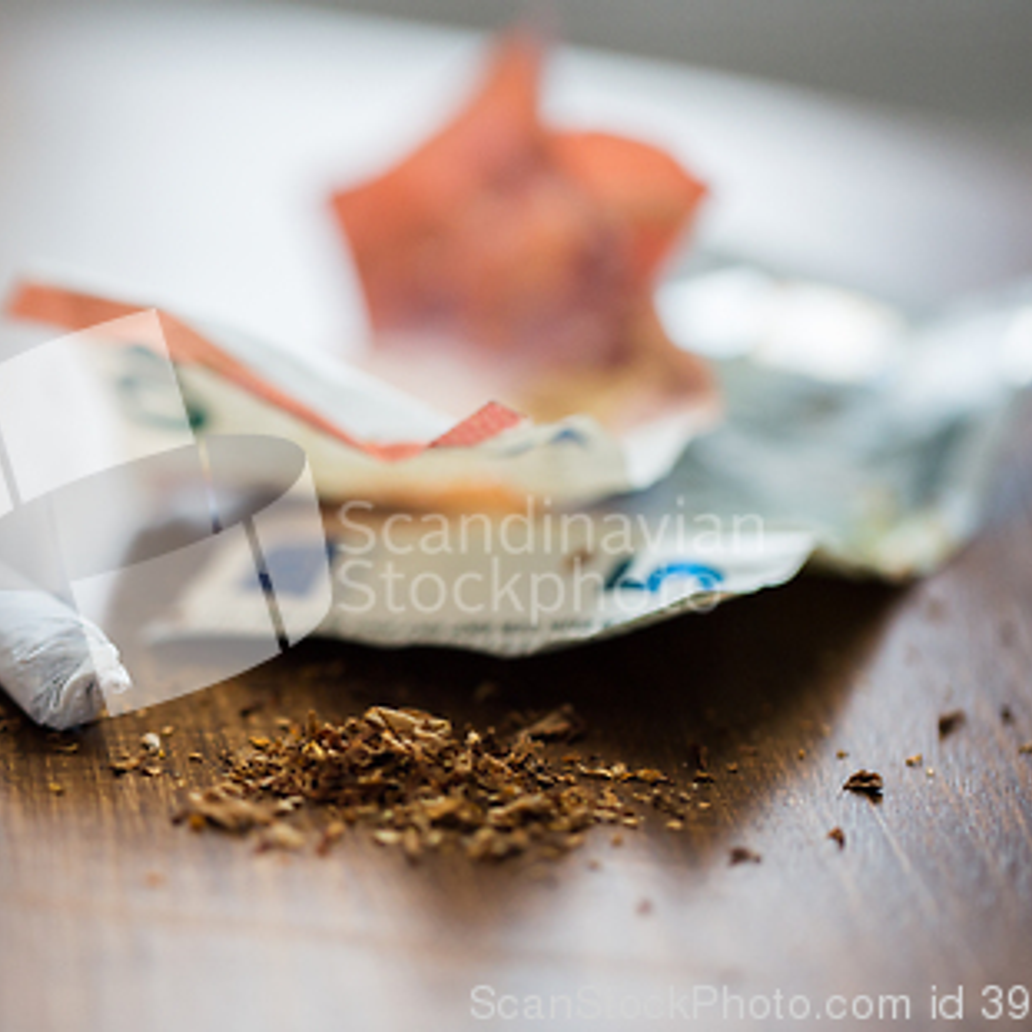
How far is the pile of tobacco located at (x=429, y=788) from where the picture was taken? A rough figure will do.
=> 19 cm
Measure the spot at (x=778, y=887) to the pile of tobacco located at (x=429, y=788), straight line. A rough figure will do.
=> 4 cm
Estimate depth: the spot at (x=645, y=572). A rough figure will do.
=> 21 cm
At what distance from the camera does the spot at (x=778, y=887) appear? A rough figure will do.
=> 18 cm
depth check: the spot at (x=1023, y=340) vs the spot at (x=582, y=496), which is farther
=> the spot at (x=1023, y=340)
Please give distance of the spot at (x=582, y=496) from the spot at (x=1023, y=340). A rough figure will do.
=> 10 cm
